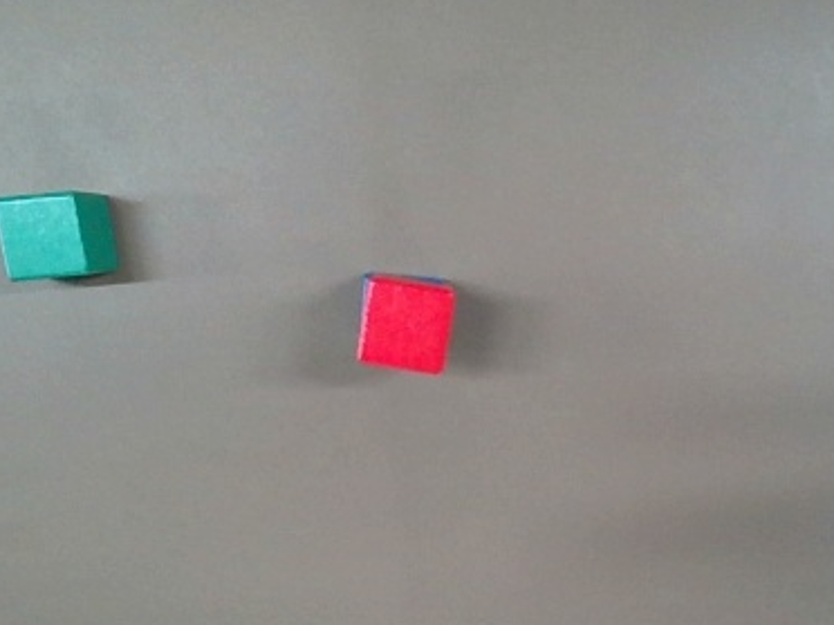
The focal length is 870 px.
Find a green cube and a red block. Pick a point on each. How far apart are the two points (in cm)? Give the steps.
Green cube: pixel (57, 234), depth ≈ 52.2 cm
Red block: pixel (406, 328), depth ≈ 52.9 cm
Difference in the image plane ≈ 21.9 cm
Depth difference = 52.9 - 52.2 = 0.7 cm
Distance = √(difference in the image plane² + depth difference²) = √(21.9² + 0.7²) = 21.9 cm
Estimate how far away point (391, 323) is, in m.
0.528
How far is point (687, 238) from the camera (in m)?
0.592
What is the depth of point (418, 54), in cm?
55.8
